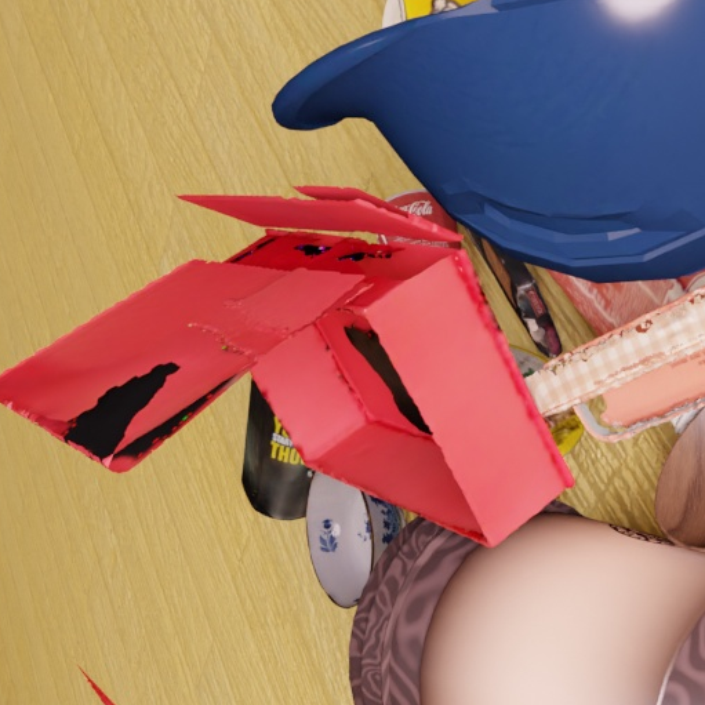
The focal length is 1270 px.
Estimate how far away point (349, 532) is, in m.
0.93
